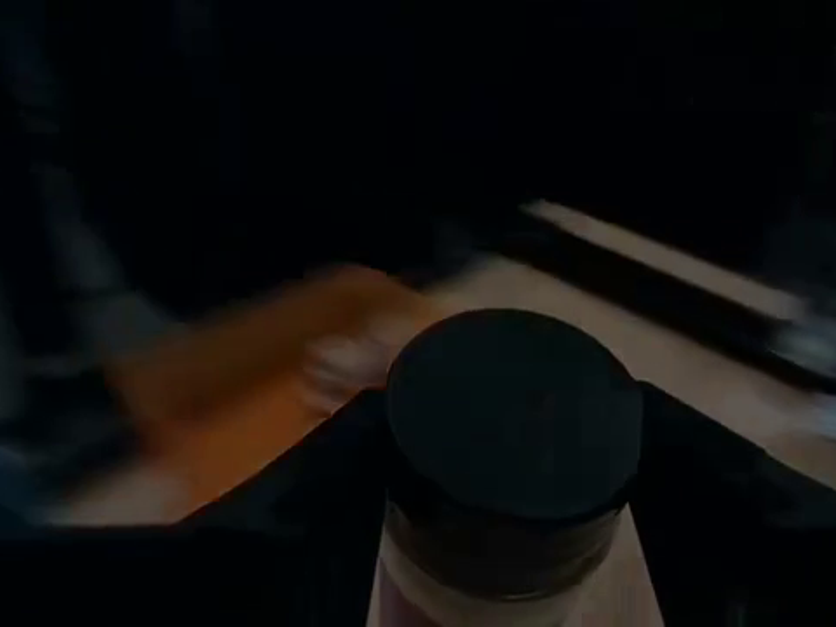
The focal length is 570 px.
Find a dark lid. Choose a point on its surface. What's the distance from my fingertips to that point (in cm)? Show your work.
Where the fingertips would meet: at (498, 417), depth ≈ 11.0 cm
Dark lid: at (514, 397), depth ≈ 9.0 cm
Forward = object depth - fingertip depth = 9.0 - 11.0 = -2.0 cm
Right of the fingertips ≈ 0.1 cm
Down from the fingertips ≈ -0.6 cm
Straight-line distance = sqrt(forward^2 + right^2 + down^2) = sqrt((-2.0)^2 + 0.1^2 + (-0.6)^2) = 2.1 cm
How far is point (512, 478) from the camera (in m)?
0.080
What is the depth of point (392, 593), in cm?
10.0
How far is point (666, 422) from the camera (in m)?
0.088
